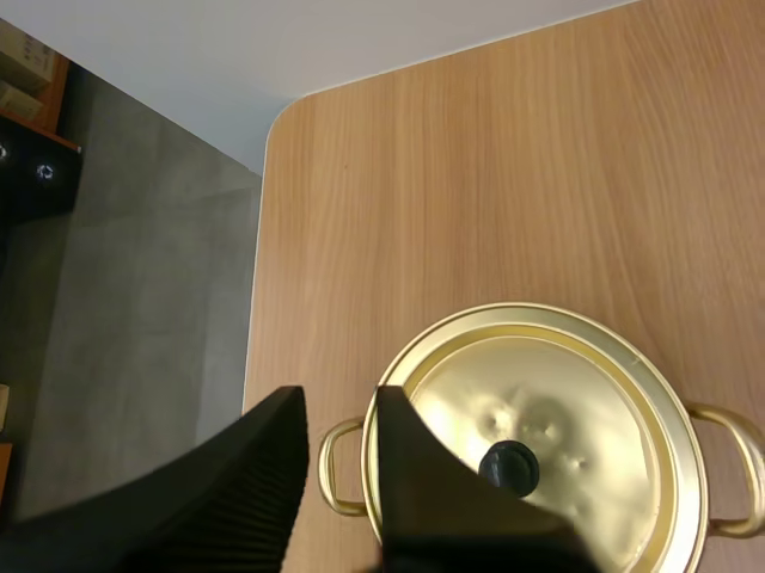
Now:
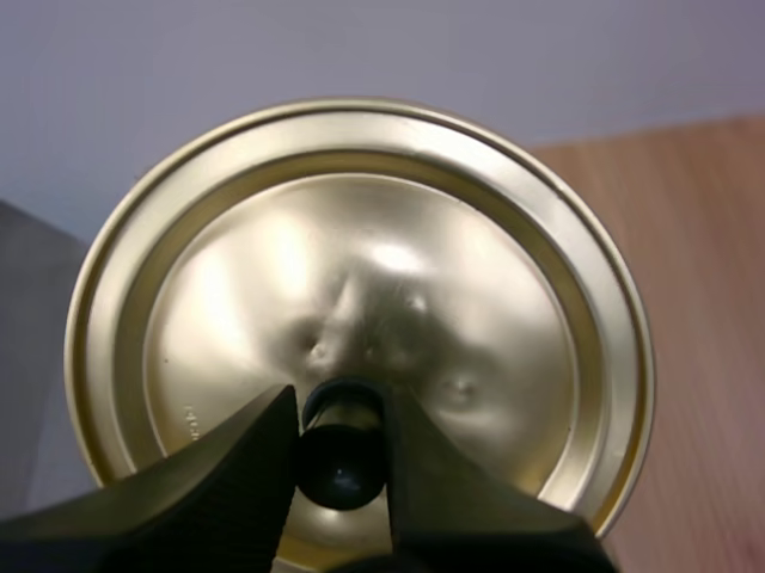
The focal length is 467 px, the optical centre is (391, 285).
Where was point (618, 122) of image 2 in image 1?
out of view
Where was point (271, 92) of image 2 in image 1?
out of view
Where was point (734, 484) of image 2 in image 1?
out of view
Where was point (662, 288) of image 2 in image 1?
out of view
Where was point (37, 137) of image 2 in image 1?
[166, 22]
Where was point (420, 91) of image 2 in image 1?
out of view
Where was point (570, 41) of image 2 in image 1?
out of view
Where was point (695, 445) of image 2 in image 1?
out of view
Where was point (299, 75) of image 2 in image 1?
out of view
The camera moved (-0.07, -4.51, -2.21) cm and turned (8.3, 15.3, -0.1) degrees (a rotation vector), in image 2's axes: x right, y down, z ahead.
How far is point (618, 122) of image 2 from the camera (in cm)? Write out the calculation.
In image 1: out of view, so can't triangulate
Depth ≈ 39.0 cm
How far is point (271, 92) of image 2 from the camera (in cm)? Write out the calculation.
In image 1: out of view, so can't triangulate
Depth ≈ 33.1 cm
